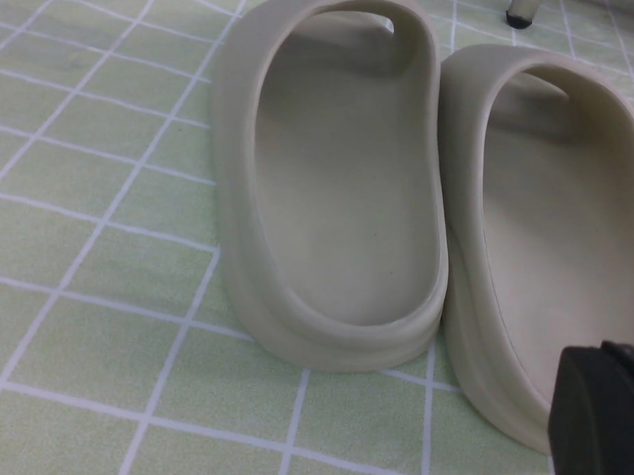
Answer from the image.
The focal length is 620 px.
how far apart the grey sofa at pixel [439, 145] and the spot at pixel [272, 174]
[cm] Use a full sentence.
There isn't a grey sofa in this view.
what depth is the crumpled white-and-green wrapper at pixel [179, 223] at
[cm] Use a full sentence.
I can't spot any crumpled white-and-green wrapper.
